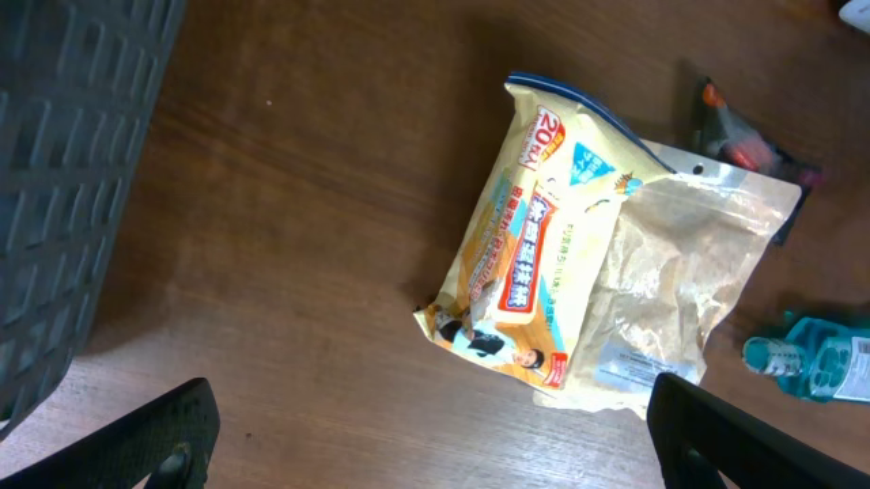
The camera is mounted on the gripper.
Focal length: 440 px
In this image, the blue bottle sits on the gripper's right.
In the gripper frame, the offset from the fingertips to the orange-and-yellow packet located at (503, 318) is 4.6 cm to the right, 10.4 cm down and 17.6 cm forward.
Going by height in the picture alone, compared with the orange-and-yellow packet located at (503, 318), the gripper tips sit lower.
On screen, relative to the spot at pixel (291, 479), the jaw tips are higher.
